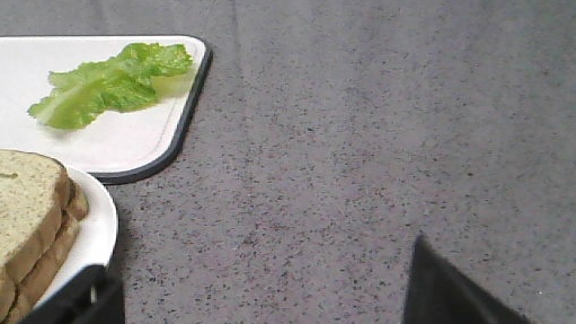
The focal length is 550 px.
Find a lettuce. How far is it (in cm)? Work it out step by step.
Position in the image: (116, 84)
Edge pixels: (30, 114), (190, 56)
Size in the image = sqrt((190 - 30)**2 + (114 - 56)**2) = 170 px
Real size ~ 14.9 cm
Depth = focal length * real size / size in the image = 550 * 14.9 / 170 = 48.2 cm
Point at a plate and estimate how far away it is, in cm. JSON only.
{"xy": [94, 244], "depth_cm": 35.1}
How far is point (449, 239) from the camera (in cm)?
34.9
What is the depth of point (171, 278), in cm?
33.7
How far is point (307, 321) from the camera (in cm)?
30.7
